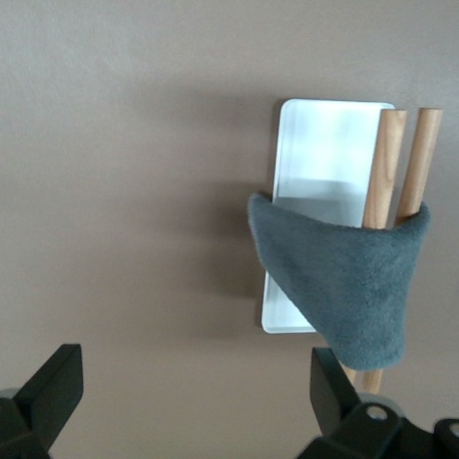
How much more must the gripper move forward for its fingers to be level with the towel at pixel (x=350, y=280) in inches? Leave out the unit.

4.1

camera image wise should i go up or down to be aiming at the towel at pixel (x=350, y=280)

up

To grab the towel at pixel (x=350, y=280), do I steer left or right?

right

